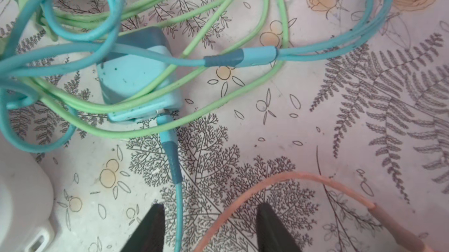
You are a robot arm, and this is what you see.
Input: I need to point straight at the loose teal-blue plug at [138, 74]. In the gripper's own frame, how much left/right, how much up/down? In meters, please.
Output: 0.041m left; 0.042m up
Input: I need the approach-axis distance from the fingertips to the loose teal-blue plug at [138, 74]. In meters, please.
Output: roughly 0.051m
